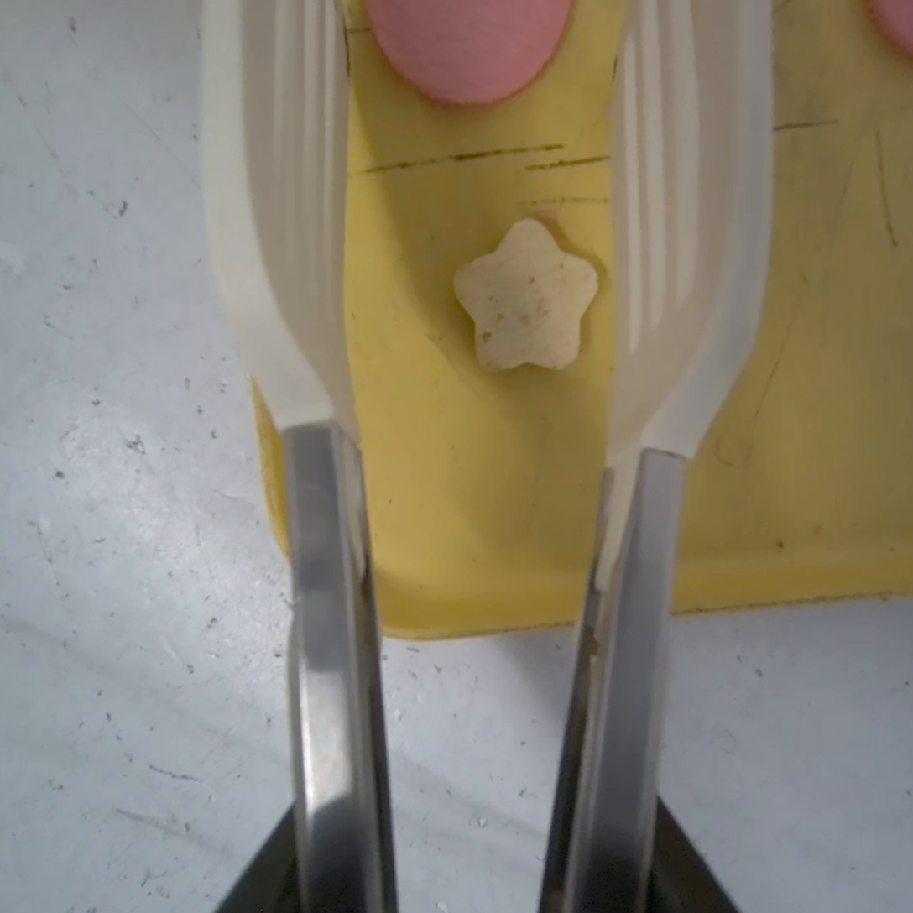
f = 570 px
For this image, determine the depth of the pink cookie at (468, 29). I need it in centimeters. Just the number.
11.6
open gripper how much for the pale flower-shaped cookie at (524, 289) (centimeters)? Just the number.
2.9
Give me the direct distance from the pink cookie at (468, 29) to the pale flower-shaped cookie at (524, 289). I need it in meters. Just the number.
0.050
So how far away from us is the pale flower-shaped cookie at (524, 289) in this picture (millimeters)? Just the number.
124
